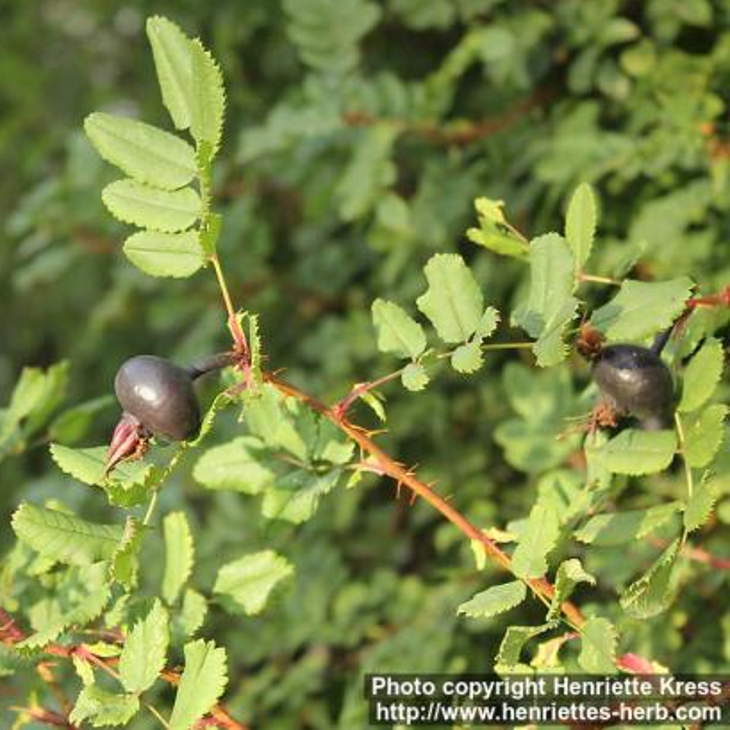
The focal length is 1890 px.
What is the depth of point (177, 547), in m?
0.297
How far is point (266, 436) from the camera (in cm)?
29.6
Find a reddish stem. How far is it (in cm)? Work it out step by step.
Position in the image: (418, 488)
Edges: (268, 373), (582, 620)
Size in pixels = sqrt((582 - 268)^2 + (620 - 373)^2) = 400 px
Actual size ≈ 5.6 cm
Distance from the camera = focal length * actual size / size in pixels = 1890 * 5.6 / 400 = 26.5 cm
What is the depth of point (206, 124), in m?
0.262
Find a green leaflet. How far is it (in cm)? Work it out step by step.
Position in the image: (188, 81)
Edges: (157, 16), (216, 147)
Size in pixels = sqrt((216 - 157)^2 + (147 - 16)^2) = 144 px
Actual size ≈ 2.0 cm
Distance from the camera = focal length * actual size / size in pixels = 1890 * 2.0 / 144 = 26.2 cm
